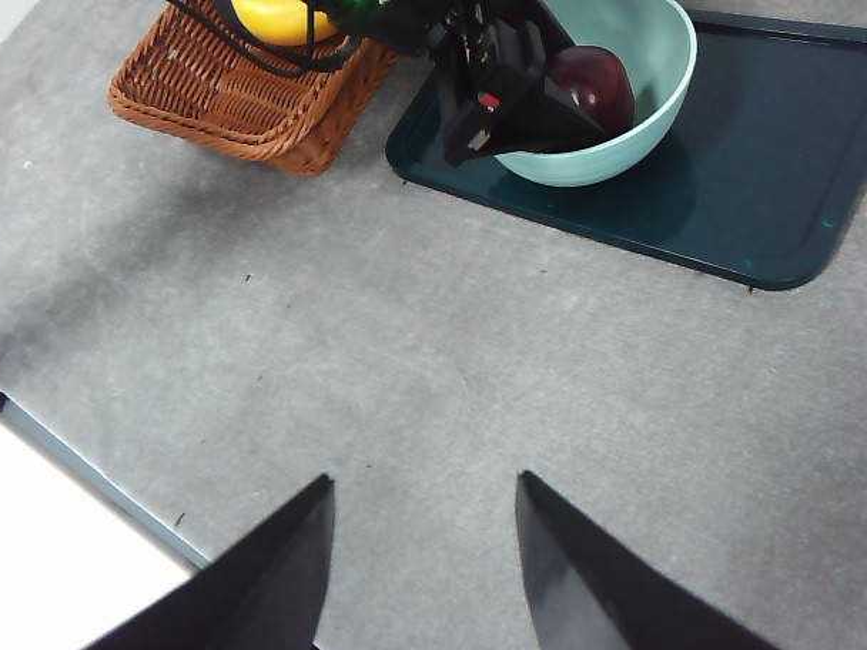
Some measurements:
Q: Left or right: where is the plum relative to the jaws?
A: right
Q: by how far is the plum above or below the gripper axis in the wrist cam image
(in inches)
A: 3.0 inches up
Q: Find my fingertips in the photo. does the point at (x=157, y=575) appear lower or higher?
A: lower
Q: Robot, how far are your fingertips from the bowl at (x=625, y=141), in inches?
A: 9.5 inches
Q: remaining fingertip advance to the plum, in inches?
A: 9.5 inches
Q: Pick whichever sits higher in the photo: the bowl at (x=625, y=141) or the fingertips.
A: the bowl at (x=625, y=141)
